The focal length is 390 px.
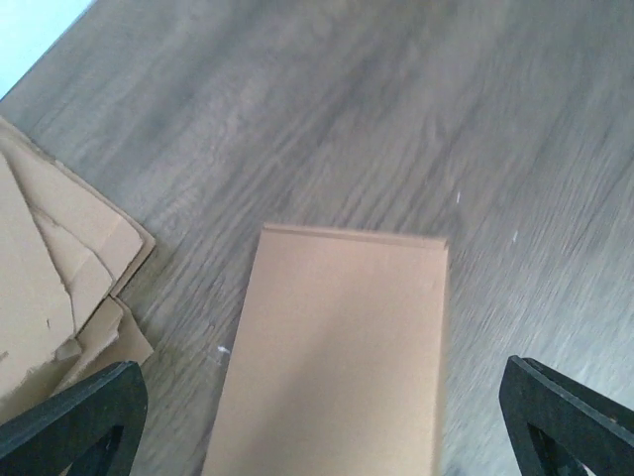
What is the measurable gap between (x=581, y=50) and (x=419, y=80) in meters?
0.13

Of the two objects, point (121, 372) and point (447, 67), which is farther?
point (447, 67)

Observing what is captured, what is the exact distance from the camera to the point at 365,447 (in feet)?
0.72

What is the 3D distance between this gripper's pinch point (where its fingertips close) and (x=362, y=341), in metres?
0.15

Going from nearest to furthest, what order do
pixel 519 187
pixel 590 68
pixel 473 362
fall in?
pixel 473 362
pixel 519 187
pixel 590 68

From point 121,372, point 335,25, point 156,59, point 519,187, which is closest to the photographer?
point 121,372

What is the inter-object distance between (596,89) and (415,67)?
146mm

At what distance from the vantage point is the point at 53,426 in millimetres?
64

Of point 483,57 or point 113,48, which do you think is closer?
point 483,57

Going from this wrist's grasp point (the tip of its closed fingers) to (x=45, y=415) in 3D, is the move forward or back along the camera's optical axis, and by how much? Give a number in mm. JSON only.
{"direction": "back", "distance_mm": 30}

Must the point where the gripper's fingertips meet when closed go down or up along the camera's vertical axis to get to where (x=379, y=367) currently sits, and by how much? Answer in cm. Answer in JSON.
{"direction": "down", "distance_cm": 4.1}

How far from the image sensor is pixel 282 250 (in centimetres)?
27.5

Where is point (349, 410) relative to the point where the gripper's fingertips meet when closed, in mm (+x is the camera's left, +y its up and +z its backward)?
(-16, -65, -133)

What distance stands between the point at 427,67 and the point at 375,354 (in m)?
0.26

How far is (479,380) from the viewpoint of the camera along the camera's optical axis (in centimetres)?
24.8

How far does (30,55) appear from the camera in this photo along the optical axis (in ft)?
1.63

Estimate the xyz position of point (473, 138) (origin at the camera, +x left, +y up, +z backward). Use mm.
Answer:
(-123, 83, -312)

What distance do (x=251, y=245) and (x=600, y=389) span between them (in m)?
0.26

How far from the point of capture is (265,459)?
0.746 feet

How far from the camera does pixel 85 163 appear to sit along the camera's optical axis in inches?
15.63

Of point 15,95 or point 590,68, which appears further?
point 15,95

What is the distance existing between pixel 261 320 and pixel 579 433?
0.21m

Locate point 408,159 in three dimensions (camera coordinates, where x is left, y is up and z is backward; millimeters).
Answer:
(-72, 67, -317)

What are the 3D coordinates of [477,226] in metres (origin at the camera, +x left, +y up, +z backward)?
(-0.115, 0.011, -0.285)

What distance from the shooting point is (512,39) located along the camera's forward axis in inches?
13.34

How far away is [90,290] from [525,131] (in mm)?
372

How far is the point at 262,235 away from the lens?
11.16 inches
